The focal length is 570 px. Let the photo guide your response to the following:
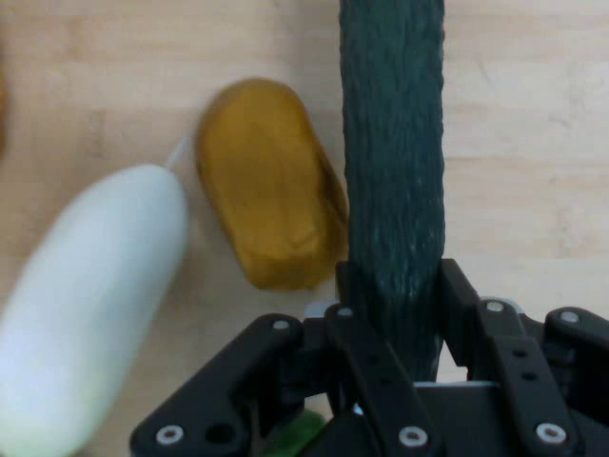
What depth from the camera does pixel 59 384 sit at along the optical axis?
0.725 ft

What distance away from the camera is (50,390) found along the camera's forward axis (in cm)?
22.0

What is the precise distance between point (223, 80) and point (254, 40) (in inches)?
1.01

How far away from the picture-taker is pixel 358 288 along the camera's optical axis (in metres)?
0.173

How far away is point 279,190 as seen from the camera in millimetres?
228

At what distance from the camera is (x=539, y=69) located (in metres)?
0.285

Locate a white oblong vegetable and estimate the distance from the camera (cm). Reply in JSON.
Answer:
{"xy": [91, 300], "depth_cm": 22.3}

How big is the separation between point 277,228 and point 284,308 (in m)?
0.058

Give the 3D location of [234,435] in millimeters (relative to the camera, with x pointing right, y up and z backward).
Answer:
(-13, -37, -104)

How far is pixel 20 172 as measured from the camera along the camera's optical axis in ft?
0.920

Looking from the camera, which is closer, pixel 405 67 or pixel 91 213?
pixel 405 67

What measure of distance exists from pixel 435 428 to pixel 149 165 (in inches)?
7.51

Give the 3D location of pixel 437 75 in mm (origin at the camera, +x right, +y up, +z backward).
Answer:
(41, 48, -181)

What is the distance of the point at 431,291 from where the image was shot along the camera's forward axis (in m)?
0.185

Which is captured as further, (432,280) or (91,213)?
(91,213)

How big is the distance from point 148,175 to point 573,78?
207mm

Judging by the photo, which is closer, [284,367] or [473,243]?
[284,367]

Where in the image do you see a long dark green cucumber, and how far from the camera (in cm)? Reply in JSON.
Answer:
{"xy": [394, 170], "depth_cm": 17.9}

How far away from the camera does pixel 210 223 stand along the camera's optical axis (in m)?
0.276
